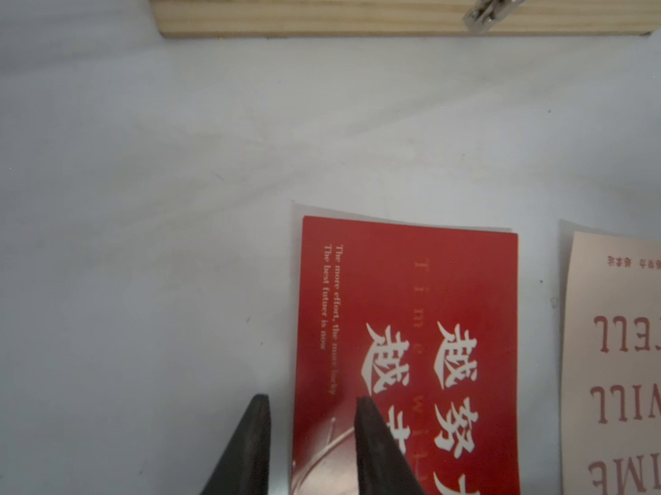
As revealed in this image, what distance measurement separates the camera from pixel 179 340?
0.303 feet

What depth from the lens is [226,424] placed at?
0.10 meters

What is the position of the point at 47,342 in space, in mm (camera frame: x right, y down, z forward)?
(-78, 25, 83)

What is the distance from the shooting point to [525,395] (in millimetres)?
128

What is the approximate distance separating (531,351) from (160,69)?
0.17m

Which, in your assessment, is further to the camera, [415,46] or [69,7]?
[415,46]

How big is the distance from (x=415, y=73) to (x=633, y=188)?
0.13 meters

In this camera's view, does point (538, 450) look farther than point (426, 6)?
Yes

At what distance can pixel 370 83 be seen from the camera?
4.56 inches

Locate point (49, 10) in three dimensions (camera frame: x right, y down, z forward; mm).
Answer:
(-83, -65, 87)

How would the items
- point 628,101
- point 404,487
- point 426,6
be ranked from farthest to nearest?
1. point 628,101
2. point 426,6
3. point 404,487

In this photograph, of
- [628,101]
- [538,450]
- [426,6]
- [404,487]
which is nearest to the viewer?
[404,487]

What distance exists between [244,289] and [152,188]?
4.1 centimetres

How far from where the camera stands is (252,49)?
103mm

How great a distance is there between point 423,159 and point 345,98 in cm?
3.7

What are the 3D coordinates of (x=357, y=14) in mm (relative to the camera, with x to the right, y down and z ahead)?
(9, -75, 104)

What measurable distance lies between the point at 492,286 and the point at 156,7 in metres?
0.15

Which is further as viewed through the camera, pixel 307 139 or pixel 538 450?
pixel 538 450

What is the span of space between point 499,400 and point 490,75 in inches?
5.00

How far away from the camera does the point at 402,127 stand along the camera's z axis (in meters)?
0.12

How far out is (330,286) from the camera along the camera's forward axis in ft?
0.35

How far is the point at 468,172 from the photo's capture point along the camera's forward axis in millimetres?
126

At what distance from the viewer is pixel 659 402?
0.15m
